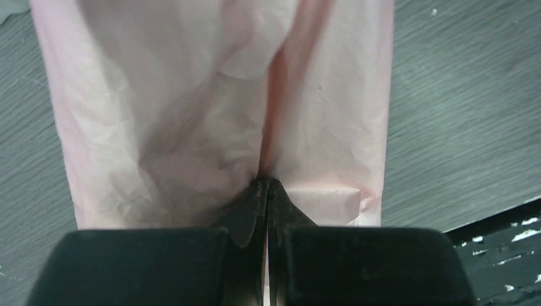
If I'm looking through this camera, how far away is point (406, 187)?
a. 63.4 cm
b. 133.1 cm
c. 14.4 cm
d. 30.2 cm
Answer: c. 14.4 cm
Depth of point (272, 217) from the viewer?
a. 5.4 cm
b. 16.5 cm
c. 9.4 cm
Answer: c. 9.4 cm
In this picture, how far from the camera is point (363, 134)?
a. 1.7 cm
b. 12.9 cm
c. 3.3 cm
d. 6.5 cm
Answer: b. 12.9 cm
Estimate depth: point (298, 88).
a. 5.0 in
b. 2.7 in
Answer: a. 5.0 in
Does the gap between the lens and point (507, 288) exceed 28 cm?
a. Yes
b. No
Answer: b. No
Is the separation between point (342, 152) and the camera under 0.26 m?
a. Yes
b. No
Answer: a. Yes
